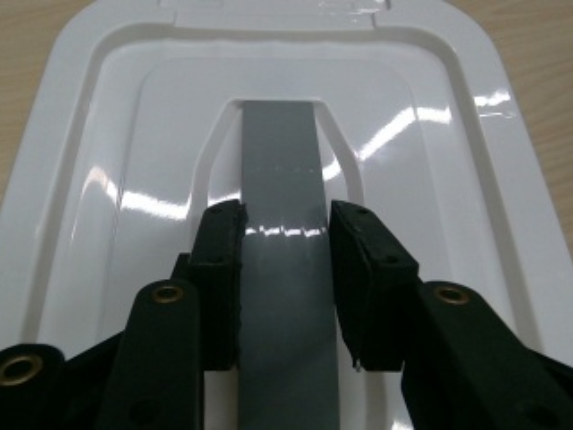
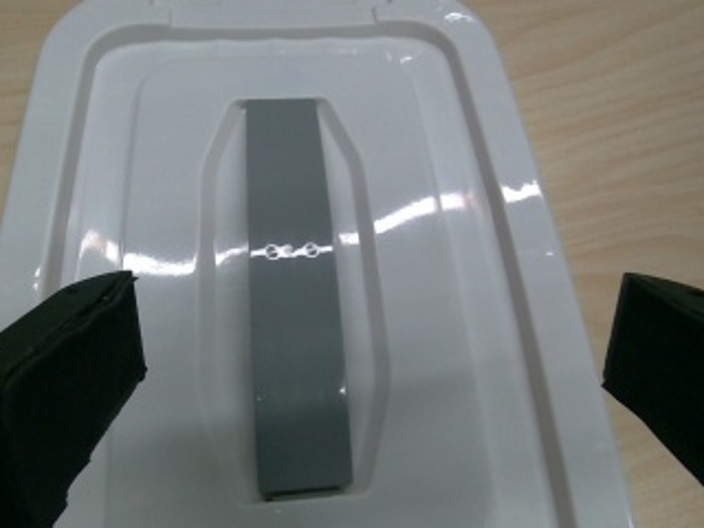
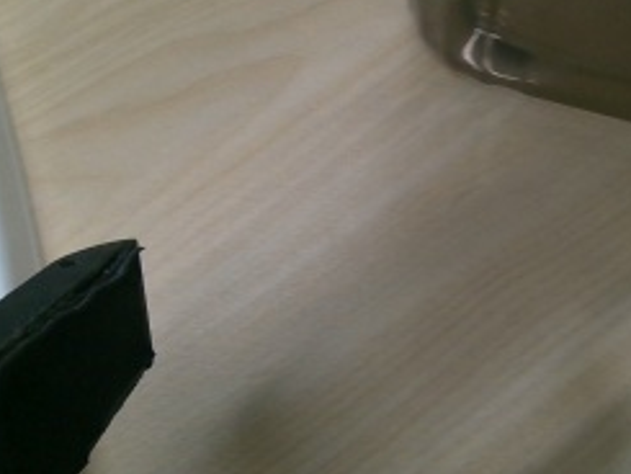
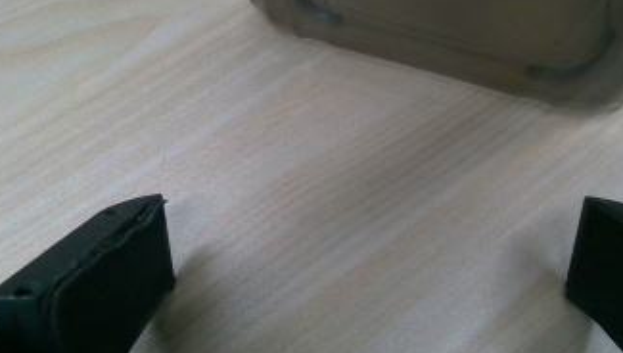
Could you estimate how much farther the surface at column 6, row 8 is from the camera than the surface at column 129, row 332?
about 2.9 inches
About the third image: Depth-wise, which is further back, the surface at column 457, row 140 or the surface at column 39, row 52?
the surface at column 39, row 52
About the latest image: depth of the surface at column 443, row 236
about 4.2 inches
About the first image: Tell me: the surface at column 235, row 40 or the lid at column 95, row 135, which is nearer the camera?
the lid at column 95, row 135
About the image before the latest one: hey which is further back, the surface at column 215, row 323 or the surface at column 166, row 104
the surface at column 166, row 104
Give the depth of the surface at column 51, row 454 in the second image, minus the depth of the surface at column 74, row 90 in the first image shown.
-2.4 inches
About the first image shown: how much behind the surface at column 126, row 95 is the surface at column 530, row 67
about 5.4 inches
